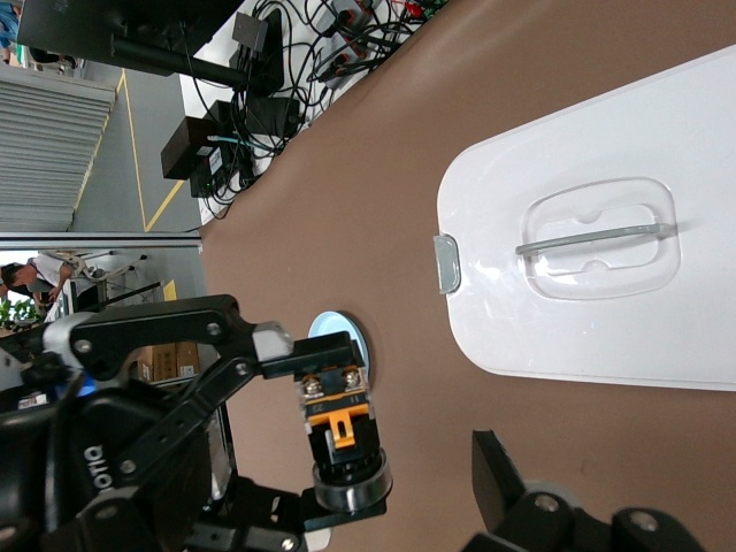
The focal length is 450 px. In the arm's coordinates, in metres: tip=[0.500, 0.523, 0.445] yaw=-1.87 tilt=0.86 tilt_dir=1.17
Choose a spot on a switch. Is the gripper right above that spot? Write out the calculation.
Switch: at (340, 421)
Where the gripper would land: (632, 337)
Gap right in the image ≈ -0.025 m
Gap up in the image ≈ -0.005 m
Image right, in the arm's axes = (cos(yaw), sin(yaw)) = (cos(-1.87), sin(-1.87)) = (-0.295, -0.956)
Image up, in the arm's axes = (-sin(yaw), cos(yaw)) = (0.956, -0.295)
Move = gap right × image right + gap up × image up = -0.025 × (-0.295, -0.956) + (-0.005) × (0.956, -0.295) = (0.003, 0.025) m
New position = tip + move = (0.500, 0.523) + (0.003, 0.025) = (0.503, 0.548) m
Distance to move = √(0.003² + 0.025²) = 0.025 m
Lined up (within 0.02 m)? 0.025 ≥ 0.02, so no
